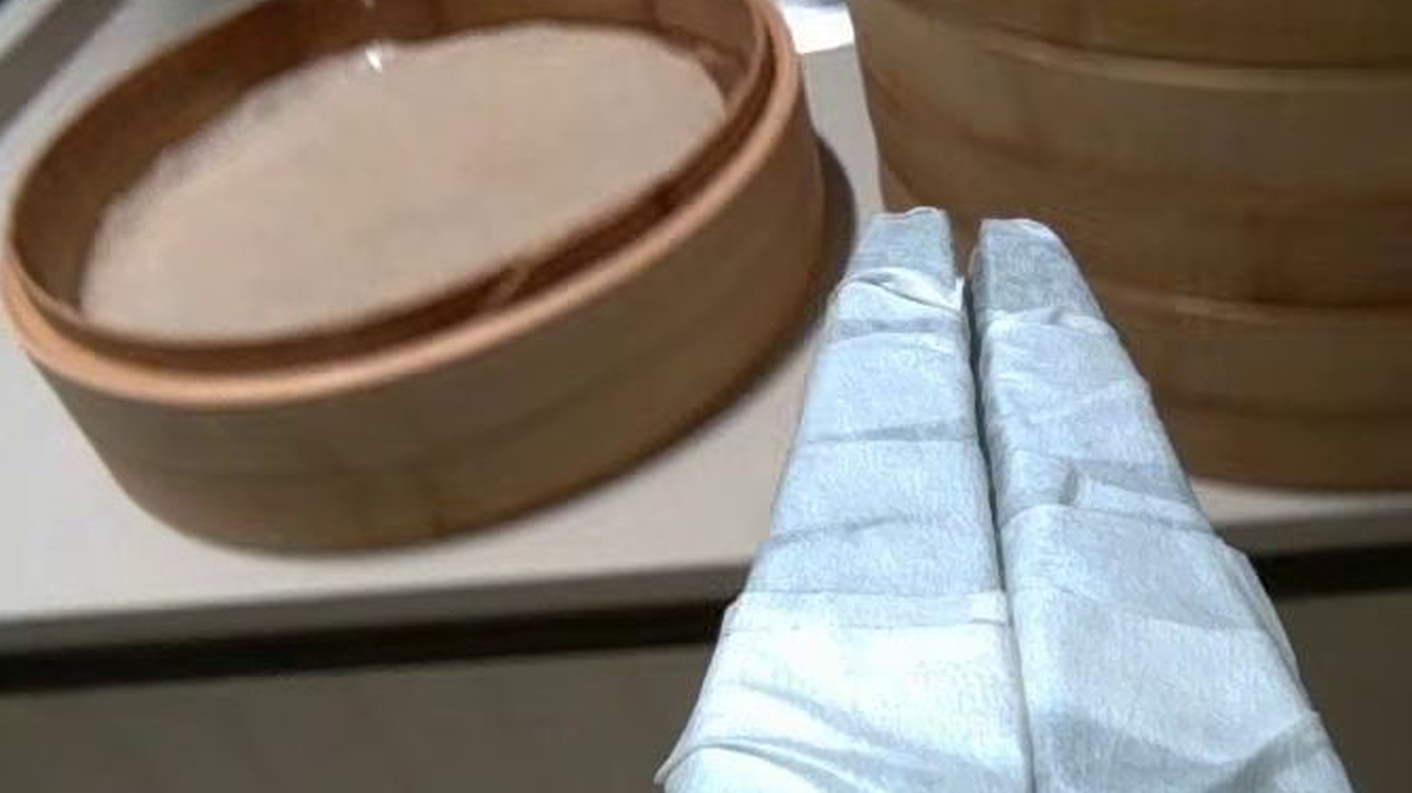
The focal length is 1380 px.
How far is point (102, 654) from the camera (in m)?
0.42
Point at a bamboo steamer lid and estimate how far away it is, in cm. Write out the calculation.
Location: (391, 422)
Edges: (55, 390), (799, 92)
Size in the image = √((799 − 55)² + (390 − 92)²) = 801 px
Physical size ≈ 23.3 cm
Distance = focal length × physical size ÷ size in the image = 1380 × 23.3 ÷ 801 = 40.1 cm
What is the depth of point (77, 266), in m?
0.46
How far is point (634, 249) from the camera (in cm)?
38.3
